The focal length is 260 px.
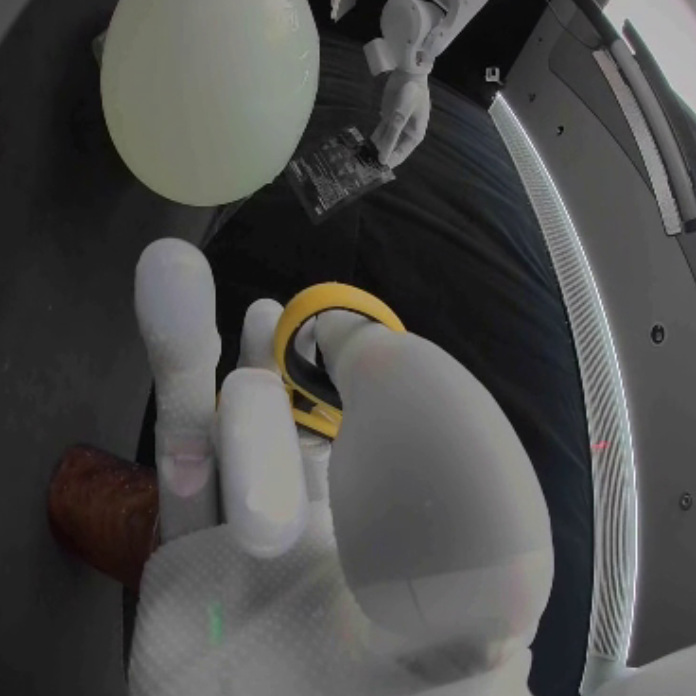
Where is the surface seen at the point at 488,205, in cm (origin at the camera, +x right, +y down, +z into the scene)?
(79.7, -66.8, 124.9)

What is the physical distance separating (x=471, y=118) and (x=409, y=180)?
1.387m

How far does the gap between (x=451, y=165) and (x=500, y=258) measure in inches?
20.67

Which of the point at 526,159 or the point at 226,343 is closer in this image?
the point at 226,343

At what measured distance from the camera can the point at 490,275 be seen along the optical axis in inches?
41.14

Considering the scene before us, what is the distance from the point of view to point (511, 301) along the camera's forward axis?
104.0 cm

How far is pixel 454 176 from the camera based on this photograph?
1226 mm

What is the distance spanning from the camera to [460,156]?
134.5 centimetres

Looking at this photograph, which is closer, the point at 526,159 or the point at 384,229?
the point at 384,229

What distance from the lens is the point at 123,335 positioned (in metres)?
0.197

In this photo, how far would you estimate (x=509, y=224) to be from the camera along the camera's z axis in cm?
126.3

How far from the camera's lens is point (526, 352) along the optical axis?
974 millimetres

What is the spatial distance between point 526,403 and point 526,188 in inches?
56.20

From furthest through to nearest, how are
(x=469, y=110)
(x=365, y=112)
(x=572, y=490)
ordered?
1. (x=469, y=110)
2. (x=365, y=112)
3. (x=572, y=490)

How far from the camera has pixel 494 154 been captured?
157.4cm

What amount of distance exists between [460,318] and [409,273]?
0.236m

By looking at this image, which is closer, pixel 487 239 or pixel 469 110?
pixel 487 239

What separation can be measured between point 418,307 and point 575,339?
1.054 meters

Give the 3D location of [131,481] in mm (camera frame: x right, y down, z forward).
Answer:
(-165, 77, 139)

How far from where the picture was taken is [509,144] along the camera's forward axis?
5.519ft

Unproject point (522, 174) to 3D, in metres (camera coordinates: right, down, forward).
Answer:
(1.333, -1.099, 1.534)

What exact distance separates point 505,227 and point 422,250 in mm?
714

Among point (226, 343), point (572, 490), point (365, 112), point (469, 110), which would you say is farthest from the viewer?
point (469, 110)
